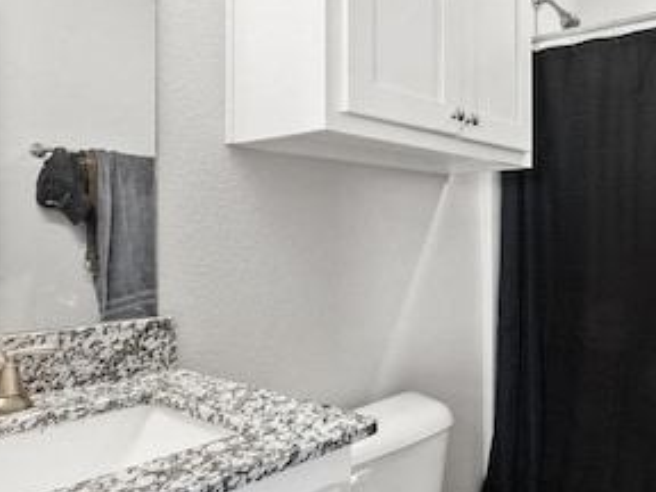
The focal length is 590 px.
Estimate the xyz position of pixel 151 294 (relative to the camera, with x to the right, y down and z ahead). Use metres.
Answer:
(-0.30, 0.09, 1.22)

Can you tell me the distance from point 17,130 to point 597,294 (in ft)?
4.61

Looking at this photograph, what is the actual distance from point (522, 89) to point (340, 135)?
63cm

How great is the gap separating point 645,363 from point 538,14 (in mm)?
1266

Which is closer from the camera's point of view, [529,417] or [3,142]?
[3,142]

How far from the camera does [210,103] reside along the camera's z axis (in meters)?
1.27

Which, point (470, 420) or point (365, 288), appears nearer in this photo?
point (365, 288)

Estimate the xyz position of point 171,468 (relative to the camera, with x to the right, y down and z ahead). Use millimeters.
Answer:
(-159, 245, 735)

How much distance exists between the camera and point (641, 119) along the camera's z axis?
1.51m

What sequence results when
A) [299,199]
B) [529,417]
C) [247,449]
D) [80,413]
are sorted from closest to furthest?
1. [247,449]
2. [80,413]
3. [299,199]
4. [529,417]

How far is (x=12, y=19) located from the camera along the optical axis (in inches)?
43.5

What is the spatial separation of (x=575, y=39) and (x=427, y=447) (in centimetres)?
131

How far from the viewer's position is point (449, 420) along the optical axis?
1.51 meters

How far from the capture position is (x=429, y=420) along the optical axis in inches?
57.4

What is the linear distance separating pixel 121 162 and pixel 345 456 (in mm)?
679

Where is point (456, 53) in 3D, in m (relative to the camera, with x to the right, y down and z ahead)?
(0.29, -0.42, 1.26)

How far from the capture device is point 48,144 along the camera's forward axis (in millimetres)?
1145

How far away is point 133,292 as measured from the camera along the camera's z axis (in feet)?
3.95

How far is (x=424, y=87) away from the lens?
1.19 m

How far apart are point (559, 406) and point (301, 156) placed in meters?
1.07

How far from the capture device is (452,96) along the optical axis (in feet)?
4.13

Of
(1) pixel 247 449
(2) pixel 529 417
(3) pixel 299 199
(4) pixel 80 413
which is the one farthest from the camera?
(2) pixel 529 417

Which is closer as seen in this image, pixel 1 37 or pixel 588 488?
pixel 1 37
